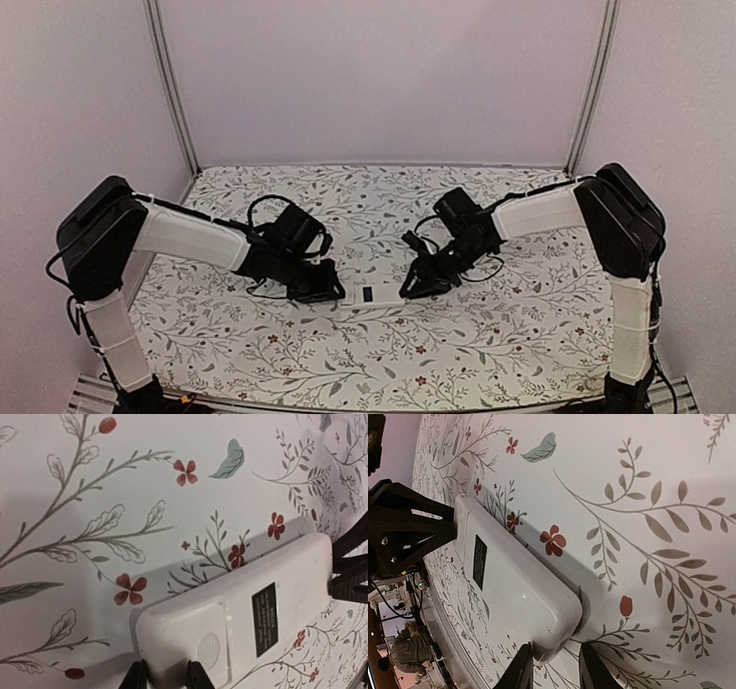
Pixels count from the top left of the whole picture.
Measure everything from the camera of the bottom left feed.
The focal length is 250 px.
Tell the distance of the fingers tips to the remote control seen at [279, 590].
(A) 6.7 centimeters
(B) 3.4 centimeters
A
